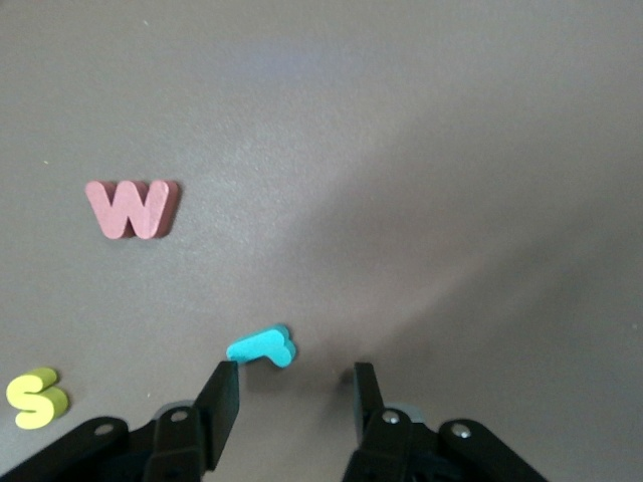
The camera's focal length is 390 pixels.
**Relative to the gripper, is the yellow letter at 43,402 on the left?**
yes

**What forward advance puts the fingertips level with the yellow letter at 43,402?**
0.3 inches

